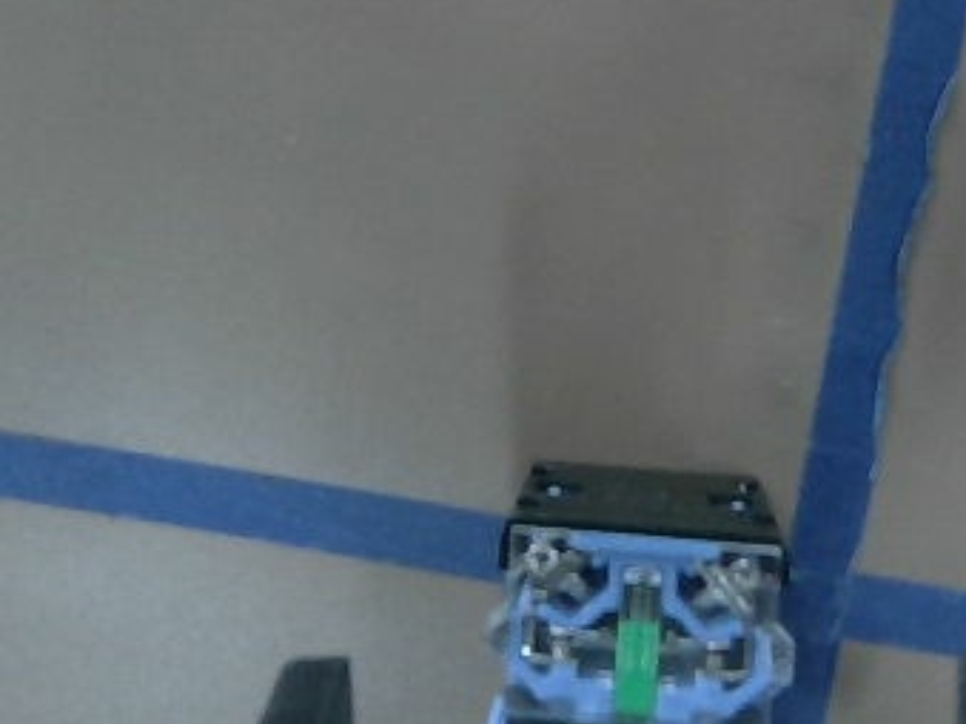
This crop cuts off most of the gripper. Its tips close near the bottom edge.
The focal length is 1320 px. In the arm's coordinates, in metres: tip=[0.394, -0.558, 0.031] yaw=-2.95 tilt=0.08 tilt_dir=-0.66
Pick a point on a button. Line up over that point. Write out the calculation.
Button: pixel (639, 648)
Where the gripper would land: (651, 712)
Gap right in the picture ≈ 0.000 m
Gap up in the picture ≈ 0.009 m
Picture right, in the arm's axes = (cos(yaw), sin(yaw)) = (cos(-2.95), sin(-2.95)) = (-0.982, -0.190)
Picture up, in the arm's axes = (-sin(yaw), cos(yaw)) = (0.190, -0.982)
Move = gap right * picture right + gap up * picture up = 0.000 * (-0.982, -0.190) + 0.009 * (0.190, -0.982) = (0.002, -0.009) m
New position = tip + move = (0.394, -0.558) + (0.002, -0.009) = (0.396, -0.567) m
Length of the move = sqrt(0.002^2 + (-0.009)^2) = 0.009 m
Lined up before the move (within 0.02 m)? 0.009 < 0.02, so yes
